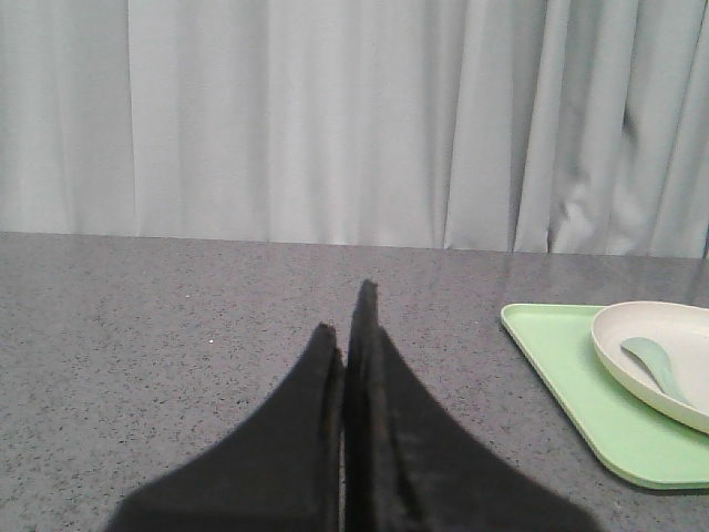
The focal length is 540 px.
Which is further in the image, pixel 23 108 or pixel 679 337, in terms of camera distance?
pixel 23 108

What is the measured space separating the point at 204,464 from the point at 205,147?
0.705m

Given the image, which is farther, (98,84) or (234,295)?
(98,84)

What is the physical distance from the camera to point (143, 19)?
2.193ft

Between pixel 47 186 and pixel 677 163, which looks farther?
pixel 677 163

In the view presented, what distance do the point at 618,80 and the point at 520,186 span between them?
19.1cm

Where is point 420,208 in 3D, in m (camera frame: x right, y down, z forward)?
(0.095, -0.048, 0.796)

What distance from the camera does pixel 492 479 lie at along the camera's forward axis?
6.6cm

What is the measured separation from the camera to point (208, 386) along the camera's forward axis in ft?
1.502

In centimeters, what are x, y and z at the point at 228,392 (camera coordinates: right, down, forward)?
(-10.5, 12.5, 45.0)

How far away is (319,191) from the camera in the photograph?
77.0cm

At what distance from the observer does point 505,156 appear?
2.534ft

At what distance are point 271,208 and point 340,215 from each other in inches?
3.89

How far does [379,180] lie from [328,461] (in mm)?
708

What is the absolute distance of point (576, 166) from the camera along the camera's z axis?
0.805 meters

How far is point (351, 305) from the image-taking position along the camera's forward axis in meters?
0.618

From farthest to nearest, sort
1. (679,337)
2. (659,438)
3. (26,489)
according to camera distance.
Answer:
(679,337) > (659,438) > (26,489)

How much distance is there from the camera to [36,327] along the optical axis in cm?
52.5

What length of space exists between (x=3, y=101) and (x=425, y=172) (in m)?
0.556

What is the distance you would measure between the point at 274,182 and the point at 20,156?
32.7cm

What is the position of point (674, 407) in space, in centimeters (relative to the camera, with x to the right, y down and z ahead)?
(25.2, 13.1, 43.3)

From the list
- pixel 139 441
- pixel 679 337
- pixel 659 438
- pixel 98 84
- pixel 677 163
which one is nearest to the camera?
pixel 139 441

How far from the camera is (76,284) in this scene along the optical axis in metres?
0.617
